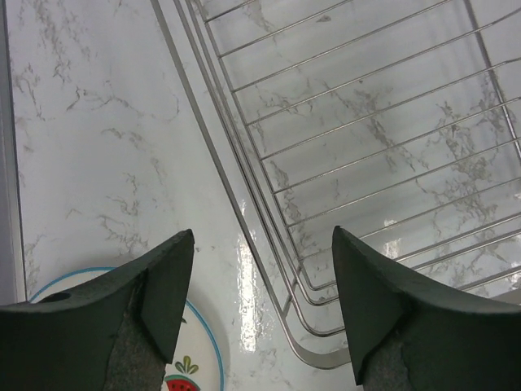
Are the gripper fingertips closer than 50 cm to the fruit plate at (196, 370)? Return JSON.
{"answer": true}
